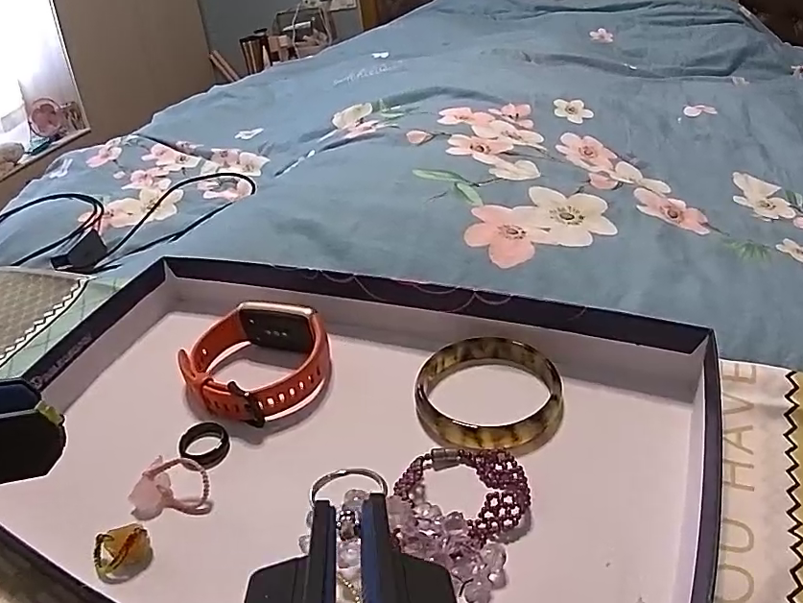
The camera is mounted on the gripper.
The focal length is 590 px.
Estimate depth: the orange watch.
about 11.3 inches
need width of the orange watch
about 2.6 inches
